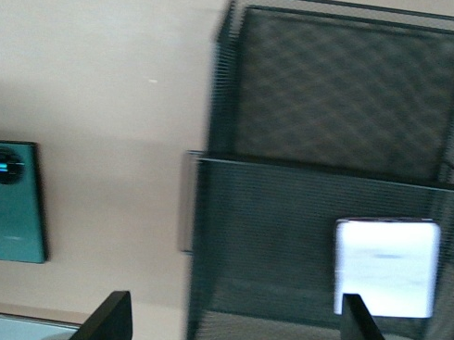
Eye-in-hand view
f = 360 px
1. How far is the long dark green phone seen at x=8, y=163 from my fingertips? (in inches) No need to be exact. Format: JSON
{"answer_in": 16}
